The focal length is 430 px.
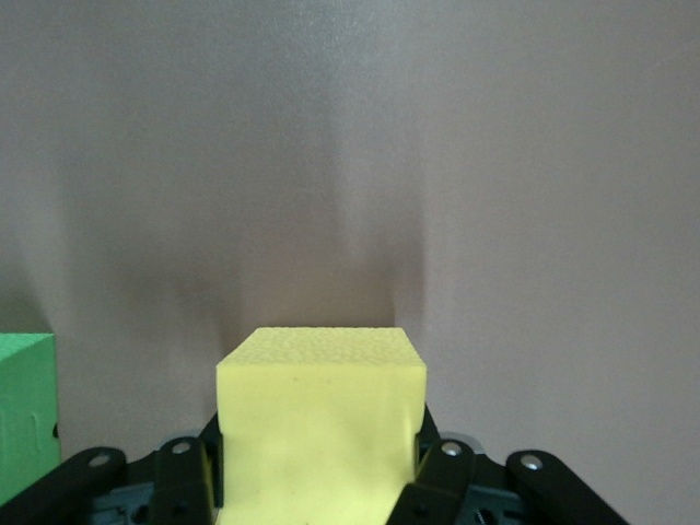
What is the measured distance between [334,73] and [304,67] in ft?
0.039

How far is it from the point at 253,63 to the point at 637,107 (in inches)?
6.63

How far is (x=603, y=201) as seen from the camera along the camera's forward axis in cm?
19.1

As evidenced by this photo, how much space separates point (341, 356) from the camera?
0.426 feet

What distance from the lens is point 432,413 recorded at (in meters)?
0.193

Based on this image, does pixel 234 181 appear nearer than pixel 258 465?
No

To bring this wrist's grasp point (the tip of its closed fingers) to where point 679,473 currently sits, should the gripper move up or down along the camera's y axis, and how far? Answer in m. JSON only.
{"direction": "down", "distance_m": 0.042}

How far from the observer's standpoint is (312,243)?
0.178 m

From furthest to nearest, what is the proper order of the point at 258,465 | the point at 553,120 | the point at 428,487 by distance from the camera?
the point at 553,120 → the point at 258,465 → the point at 428,487

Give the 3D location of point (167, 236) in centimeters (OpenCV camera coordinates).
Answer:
(-7.5, -1.2, 17.0)

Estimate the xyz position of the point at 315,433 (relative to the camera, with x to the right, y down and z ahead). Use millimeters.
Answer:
(-11, 48, 121)

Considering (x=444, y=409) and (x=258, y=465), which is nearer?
(x=258, y=465)

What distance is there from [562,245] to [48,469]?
0.237 meters

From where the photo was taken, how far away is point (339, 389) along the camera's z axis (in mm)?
119

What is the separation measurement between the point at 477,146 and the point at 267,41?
96mm

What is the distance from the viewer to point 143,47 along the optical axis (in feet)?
0.528

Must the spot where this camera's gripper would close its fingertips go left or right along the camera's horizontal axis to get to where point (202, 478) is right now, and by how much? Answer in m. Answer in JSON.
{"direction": "left", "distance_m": 0.024}

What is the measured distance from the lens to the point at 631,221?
0.194 m

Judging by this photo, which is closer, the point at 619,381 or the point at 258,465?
the point at 258,465

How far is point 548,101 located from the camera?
18.3 centimetres

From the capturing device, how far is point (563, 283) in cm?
19.4

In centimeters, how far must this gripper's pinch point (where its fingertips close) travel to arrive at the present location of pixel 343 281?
5.9

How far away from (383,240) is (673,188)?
0.139 m

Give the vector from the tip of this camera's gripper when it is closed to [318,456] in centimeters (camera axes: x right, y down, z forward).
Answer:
(0.0, -0.8, -4.3)

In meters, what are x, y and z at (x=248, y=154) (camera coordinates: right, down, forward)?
(-0.042, -0.045, 0.170)

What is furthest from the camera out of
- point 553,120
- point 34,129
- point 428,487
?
point 553,120

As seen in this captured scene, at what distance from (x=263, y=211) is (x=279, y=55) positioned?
0.062m
